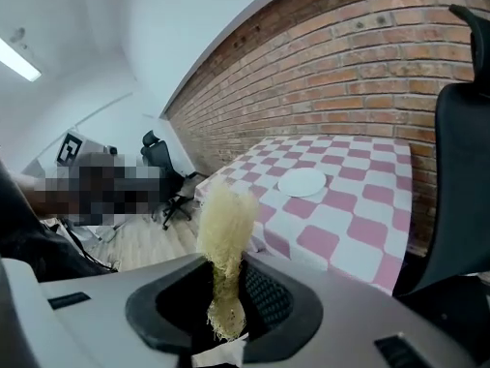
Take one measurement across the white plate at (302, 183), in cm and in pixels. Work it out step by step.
Actual size ~ 15.5 cm
Edge pixels: (277, 182), (325, 182)
Size in pixels = 325 - 277 = 48 px
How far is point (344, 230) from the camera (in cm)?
25.5
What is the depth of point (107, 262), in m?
1.759
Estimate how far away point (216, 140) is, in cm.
164.3
